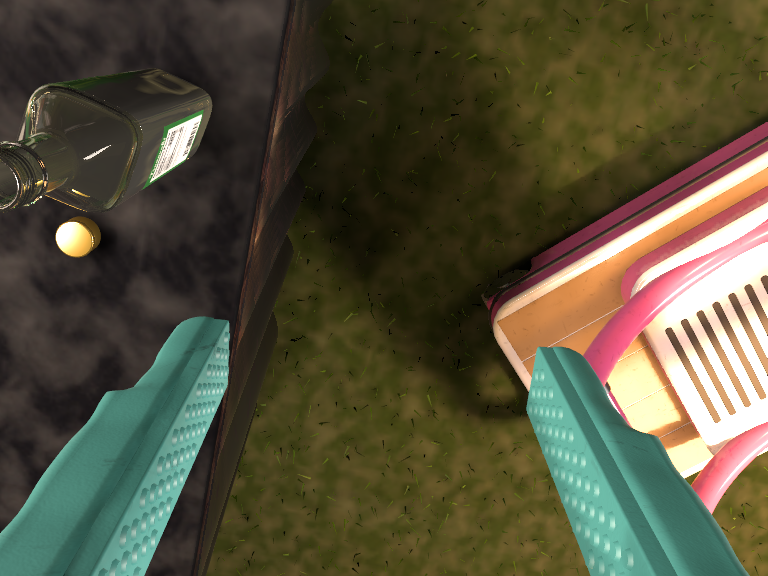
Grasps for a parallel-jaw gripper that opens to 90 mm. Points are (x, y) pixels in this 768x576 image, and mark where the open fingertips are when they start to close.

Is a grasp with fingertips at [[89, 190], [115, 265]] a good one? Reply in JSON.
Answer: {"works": false, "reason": "slips"}

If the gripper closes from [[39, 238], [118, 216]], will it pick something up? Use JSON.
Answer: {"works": true}

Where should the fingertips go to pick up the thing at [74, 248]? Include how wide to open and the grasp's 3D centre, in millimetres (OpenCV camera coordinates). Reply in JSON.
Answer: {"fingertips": [[61, 208], [102, 259]], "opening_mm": 53, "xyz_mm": [-256, -46, 612]}

